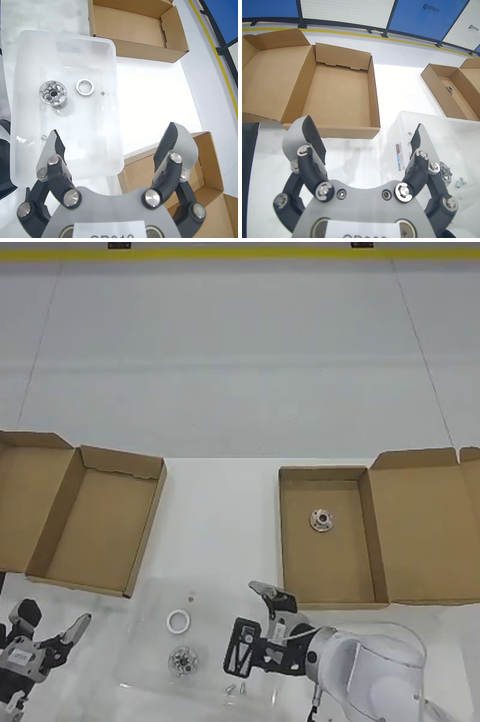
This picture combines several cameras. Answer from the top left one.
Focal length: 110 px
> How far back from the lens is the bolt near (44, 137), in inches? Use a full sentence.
From the viewpoint of this photo, the bolt near (44, 137) is 10.1 inches away.
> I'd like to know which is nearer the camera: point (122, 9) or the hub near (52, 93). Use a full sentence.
When point (122, 9) and the hub near (52, 93) are compared by distance to the camera, the closer is the hub near (52, 93).
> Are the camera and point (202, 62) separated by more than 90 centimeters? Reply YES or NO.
YES
